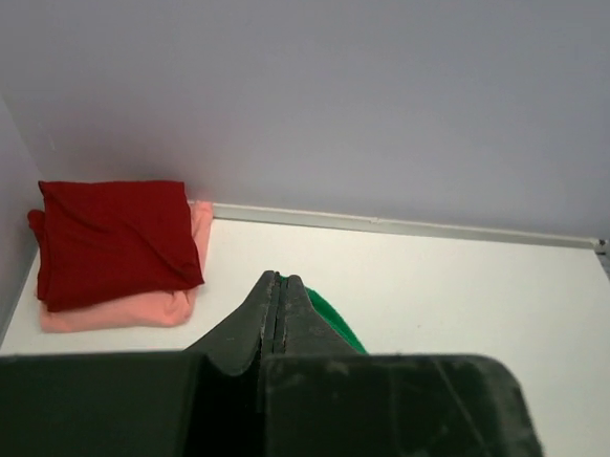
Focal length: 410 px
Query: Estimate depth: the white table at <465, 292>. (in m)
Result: 0.763 m.
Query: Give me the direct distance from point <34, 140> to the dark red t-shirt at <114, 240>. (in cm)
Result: 21.6 cm.
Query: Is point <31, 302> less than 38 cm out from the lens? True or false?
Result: False.
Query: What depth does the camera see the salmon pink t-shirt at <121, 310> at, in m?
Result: 0.600 m.
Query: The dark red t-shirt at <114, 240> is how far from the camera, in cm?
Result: 61.5 cm.
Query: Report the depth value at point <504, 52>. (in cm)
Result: 53.6 cm.
